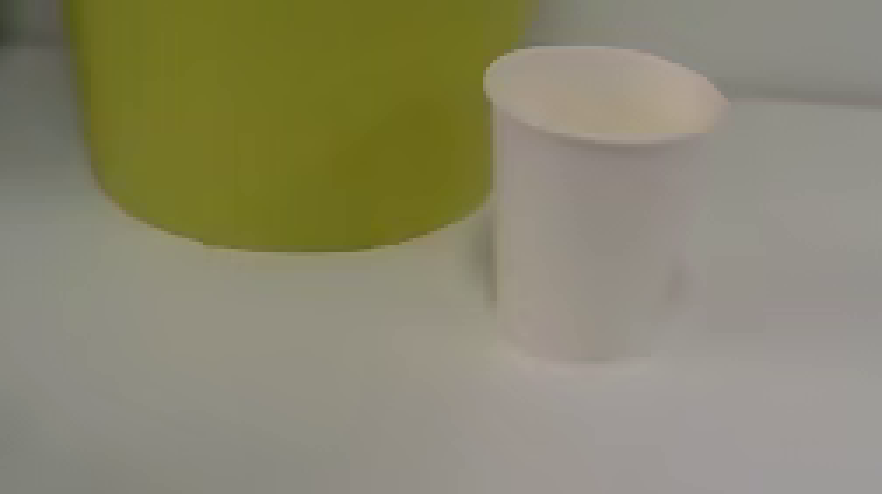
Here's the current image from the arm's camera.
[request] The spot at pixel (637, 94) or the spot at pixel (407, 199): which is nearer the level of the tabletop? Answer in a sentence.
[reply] It's the spot at pixel (407, 199).
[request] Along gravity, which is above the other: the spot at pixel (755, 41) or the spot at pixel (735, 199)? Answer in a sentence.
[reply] It's the spot at pixel (755, 41).
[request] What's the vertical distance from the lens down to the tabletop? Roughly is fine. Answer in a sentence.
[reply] The camera is at 0.24 m.
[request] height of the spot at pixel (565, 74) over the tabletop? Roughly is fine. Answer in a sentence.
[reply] Its height is 0.08 m.
